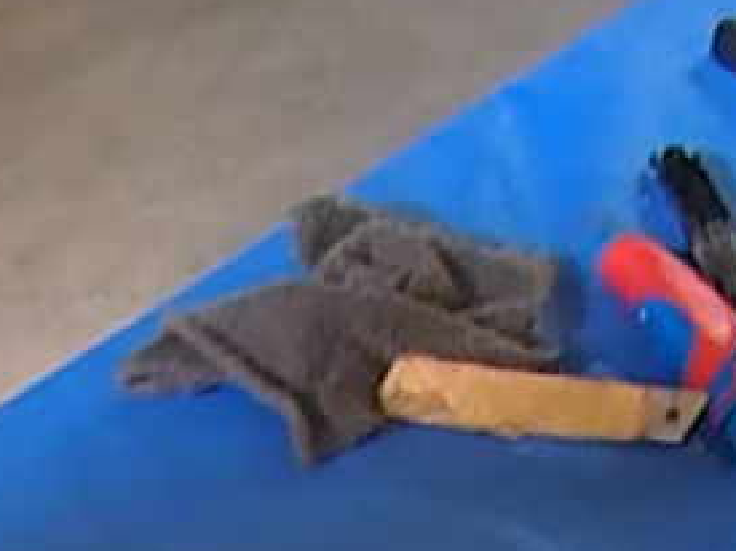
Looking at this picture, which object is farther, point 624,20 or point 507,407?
point 624,20

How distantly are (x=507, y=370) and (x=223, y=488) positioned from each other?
10.4 cm

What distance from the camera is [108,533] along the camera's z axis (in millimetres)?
522

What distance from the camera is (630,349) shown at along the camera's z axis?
23.24 inches

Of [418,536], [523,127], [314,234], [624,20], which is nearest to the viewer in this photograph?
[418,536]

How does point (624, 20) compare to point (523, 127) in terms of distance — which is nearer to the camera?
point (523, 127)

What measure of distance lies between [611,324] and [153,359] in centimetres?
16.7

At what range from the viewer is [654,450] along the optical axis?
0.538m

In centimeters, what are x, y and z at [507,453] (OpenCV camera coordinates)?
(4.7, 6.1, 54.8)

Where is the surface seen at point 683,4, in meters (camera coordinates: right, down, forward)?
(0.164, -0.142, 0.833)

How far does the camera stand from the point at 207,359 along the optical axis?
573 mm

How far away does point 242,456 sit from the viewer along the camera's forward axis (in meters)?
0.552

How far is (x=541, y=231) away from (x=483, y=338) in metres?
0.105

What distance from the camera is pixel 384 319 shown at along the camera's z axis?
22.26 inches

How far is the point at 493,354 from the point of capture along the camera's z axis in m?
0.569

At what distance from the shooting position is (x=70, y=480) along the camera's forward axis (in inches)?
21.66

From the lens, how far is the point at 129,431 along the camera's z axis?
22.26 inches

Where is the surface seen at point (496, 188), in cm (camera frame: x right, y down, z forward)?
(5.5, -3.8, 69.5)

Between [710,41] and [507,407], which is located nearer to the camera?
[507,407]

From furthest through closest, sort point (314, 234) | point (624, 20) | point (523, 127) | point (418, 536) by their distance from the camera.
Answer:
point (624, 20), point (523, 127), point (314, 234), point (418, 536)

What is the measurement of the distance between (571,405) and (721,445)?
0.174ft

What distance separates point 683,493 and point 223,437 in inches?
6.22

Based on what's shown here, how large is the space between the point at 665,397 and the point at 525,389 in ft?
0.158
